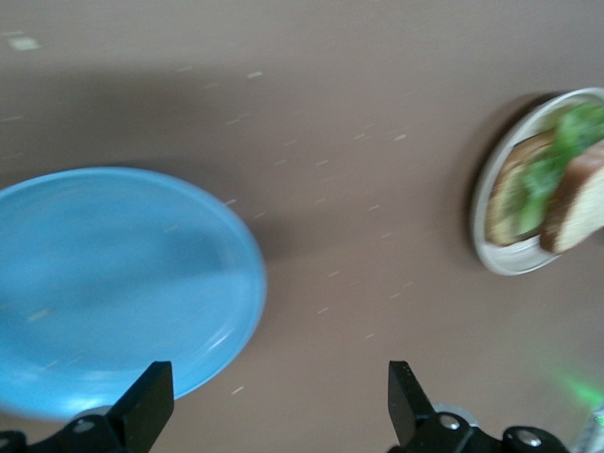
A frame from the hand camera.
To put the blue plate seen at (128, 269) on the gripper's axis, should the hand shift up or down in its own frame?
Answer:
up
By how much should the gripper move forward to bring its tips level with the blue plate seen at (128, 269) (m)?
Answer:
0.094 m
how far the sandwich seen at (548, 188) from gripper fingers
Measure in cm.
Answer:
29.7 cm
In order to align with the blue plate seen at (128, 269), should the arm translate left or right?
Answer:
left
